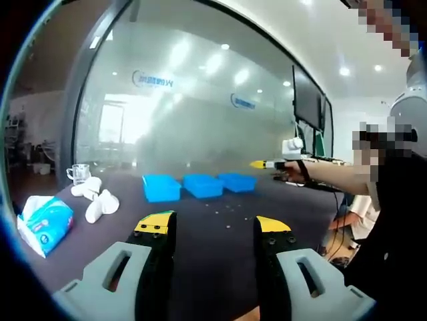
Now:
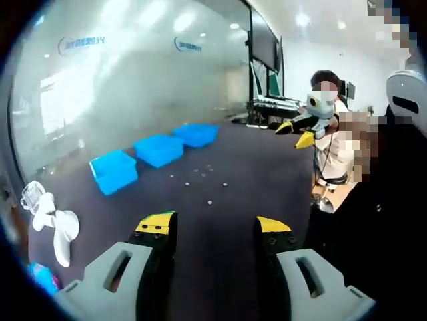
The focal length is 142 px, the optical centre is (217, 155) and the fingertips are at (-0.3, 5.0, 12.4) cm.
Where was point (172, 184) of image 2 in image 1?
[205, 210]
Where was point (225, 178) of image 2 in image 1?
[249, 215]
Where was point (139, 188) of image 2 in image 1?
[177, 206]
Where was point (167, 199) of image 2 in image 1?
[197, 219]
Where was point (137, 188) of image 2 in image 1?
[176, 205]
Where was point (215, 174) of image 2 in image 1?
[242, 211]
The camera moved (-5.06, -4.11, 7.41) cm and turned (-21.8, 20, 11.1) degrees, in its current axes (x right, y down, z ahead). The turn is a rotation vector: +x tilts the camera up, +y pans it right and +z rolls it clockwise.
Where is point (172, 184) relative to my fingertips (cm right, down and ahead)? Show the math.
Match in image 1: (205, 210)
Lens distortion: too large to triangulate
Depth: about 31.5 cm
Right of the camera: about -10.6 cm
Down from the camera: about 6.8 cm
Offset = (right, down, depth) - fingertips = (-10.6, 6.8, 31.5) - (-0.3, 5.0, 12.4) = (-10.3, 1.8, 19.1) cm
Would closing now pinch that exact spot? no
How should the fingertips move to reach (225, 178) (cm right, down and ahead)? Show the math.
Match in image 1: (249, 215)
Lens distortion: too large to triangulate
Depth: about 33.2 cm
Right of the camera: about 1.9 cm
Down from the camera: about 5.6 cm
Offset = (right, down, depth) - fingertips = (1.9, 5.6, 33.2) - (-0.3, 5.0, 12.4) = (2.2, 0.6, 20.8) cm
Would closing now pinch that exact spot? no
